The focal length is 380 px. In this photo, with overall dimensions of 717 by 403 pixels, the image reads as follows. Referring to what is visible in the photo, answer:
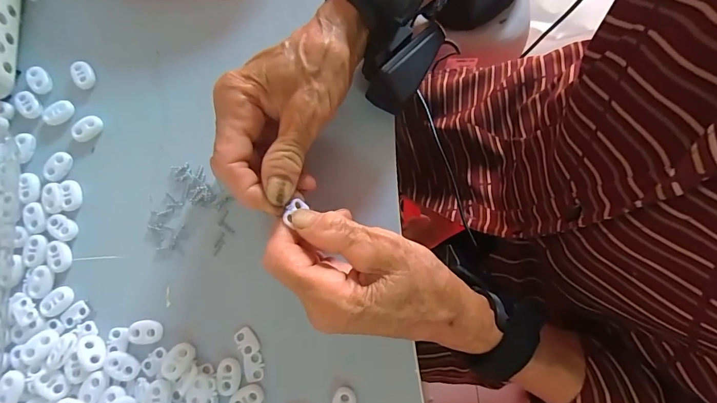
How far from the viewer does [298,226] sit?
0.213 metres

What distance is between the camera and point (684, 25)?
7.29 inches

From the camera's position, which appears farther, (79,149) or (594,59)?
(79,149)

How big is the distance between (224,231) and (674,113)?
271 mm

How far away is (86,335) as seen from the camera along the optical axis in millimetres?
251

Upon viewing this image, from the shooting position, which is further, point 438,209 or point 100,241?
point 438,209

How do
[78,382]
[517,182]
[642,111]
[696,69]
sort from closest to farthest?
1. [696,69]
2. [642,111]
3. [78,382]
4. [517,182]

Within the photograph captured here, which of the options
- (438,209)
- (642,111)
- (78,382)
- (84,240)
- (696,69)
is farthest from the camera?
(438,209)

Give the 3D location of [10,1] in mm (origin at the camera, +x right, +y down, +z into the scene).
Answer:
(-256, -147, 282)

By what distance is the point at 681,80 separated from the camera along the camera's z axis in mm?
187

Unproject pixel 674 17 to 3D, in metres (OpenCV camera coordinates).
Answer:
(0.157, -0.091, 0.190)

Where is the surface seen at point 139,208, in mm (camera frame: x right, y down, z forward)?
(-156, 5, 274)

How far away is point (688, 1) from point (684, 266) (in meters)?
0.128

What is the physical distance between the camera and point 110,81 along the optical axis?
28.9 centimetres

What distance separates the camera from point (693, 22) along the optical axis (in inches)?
7.10

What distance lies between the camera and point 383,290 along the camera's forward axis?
197 mm

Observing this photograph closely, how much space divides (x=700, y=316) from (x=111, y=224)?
35.5 centimetres

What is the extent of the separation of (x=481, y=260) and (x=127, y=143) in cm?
32.1

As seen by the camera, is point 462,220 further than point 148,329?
Yes

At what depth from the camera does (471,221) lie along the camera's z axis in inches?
15.16

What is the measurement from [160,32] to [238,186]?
0.179 meters

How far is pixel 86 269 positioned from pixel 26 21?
7.93 inches

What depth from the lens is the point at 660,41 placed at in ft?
0.651
